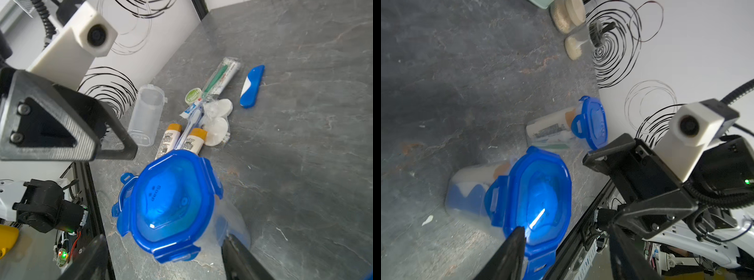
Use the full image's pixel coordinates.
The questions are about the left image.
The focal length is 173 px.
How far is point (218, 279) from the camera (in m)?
0.22
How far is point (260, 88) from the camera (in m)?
0.33
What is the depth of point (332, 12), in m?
0.32
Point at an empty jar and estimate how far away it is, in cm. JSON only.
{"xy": [146, 115], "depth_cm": 45.0}
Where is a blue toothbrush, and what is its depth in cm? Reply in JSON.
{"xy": [251, 86], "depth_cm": 33.8}
